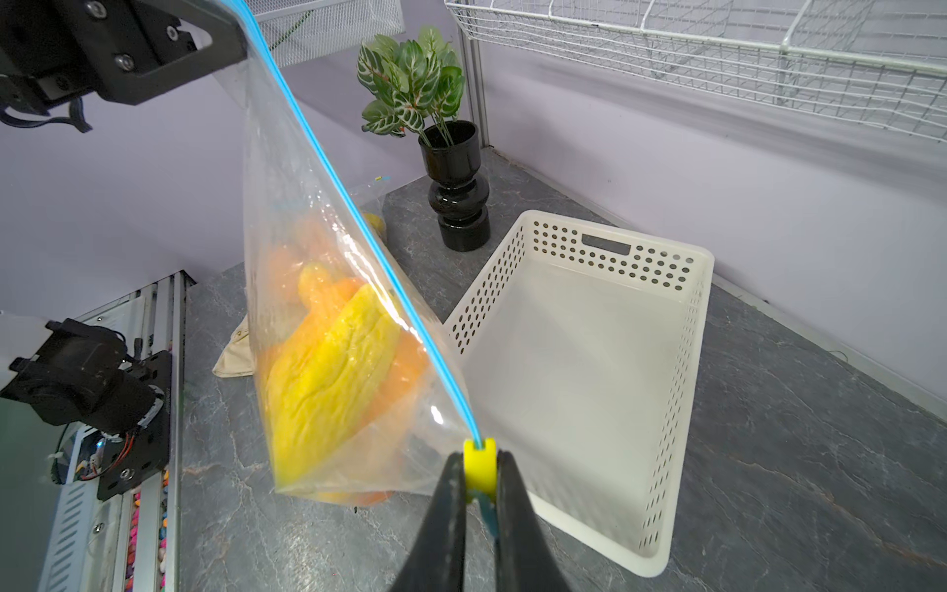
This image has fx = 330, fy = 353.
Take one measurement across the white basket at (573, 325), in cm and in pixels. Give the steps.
True span ≈ 33.6 cm
Opposite edges: (545, 518), (590, 222)
Apparent span = √((590 - 545)² + (518 - 222)²) = 299 px
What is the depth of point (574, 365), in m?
0.41
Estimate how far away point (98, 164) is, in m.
0.53
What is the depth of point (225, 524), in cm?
36.2
